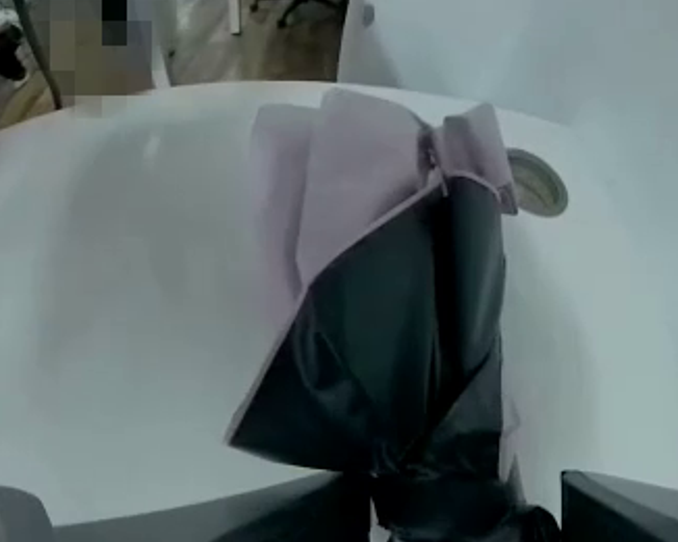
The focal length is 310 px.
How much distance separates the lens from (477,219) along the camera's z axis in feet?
0.283

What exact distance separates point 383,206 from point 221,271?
0.095 metres

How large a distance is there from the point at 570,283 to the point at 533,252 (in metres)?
0.032

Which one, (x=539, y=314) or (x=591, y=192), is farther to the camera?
(x=591, y=192)

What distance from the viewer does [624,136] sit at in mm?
183

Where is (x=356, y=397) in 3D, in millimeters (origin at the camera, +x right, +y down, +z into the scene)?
(3, 33, 80)

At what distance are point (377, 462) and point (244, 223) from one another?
5.27 inches

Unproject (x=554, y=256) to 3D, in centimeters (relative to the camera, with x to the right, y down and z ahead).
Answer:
(13.2, -1.4, 16.6)

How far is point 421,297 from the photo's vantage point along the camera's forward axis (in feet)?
0.270

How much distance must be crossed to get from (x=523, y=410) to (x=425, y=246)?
0.103 metres

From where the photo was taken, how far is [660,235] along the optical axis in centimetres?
15.2

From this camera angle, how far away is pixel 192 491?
112 mm

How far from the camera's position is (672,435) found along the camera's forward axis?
0.334 feet

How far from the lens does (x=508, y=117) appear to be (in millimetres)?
240

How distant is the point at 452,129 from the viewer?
11.3 cm

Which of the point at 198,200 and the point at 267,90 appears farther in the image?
the point at 267,90

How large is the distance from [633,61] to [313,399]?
13.00 inches

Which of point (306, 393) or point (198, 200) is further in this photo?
point (198, 200)

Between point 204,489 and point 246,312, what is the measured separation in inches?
2.95

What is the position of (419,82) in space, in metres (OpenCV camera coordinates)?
(0.094, -0.271, 0.417)

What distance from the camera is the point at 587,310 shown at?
147mm
